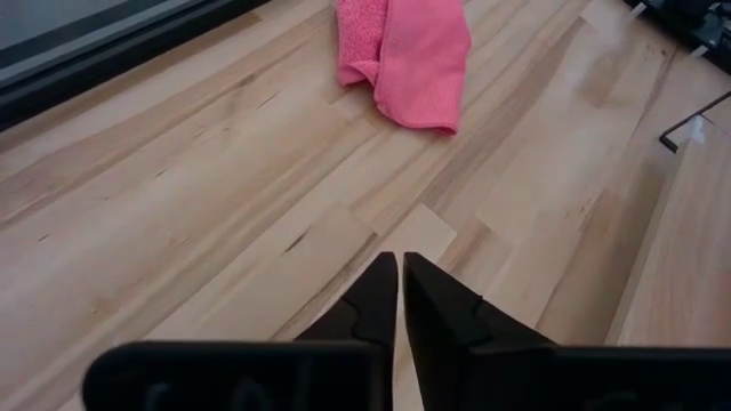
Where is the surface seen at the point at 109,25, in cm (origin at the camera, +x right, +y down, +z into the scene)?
(-21.2, -15.0, 29.9)

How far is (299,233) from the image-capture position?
282mm

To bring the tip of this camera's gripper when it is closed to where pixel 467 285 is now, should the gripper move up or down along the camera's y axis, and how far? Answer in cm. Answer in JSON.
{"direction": "down", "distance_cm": 4.3}

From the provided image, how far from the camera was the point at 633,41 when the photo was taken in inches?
21.07

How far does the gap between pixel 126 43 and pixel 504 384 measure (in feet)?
1.195

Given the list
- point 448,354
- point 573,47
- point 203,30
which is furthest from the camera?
point 573,47

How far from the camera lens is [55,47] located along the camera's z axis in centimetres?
27.9

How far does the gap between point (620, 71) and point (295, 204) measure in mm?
482

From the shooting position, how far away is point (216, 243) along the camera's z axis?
0.863 ft

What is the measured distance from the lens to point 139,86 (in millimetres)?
302

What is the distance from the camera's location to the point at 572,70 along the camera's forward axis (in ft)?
1.527

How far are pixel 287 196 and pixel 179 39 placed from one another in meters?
0.179

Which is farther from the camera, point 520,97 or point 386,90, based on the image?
point 520,97

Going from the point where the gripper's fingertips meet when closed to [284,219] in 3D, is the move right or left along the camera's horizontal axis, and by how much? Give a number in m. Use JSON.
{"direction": "left", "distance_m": 0.074}

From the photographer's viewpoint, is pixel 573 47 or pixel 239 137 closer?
pixel 239 137

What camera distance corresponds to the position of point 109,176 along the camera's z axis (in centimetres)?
26.4

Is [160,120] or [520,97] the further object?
[520,97]

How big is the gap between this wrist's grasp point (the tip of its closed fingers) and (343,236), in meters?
0.183

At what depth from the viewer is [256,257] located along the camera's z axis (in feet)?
0.872

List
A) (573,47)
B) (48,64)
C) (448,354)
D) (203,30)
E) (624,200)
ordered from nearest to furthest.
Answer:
(448,354) → (48,64) → (203,30) → (624,200) → (573,47)

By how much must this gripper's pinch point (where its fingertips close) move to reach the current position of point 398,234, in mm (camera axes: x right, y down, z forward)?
(14, 2, 193)

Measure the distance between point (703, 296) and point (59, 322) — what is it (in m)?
0.462

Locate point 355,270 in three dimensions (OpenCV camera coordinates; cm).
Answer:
(-0.9, 4.6, 28.1)

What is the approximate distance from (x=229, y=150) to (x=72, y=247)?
0.123m

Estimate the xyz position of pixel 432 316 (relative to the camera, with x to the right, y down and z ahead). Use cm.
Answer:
(1.3, 2.2, 7.4)

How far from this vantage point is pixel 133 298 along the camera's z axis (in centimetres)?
23.5

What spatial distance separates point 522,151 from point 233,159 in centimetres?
28.0
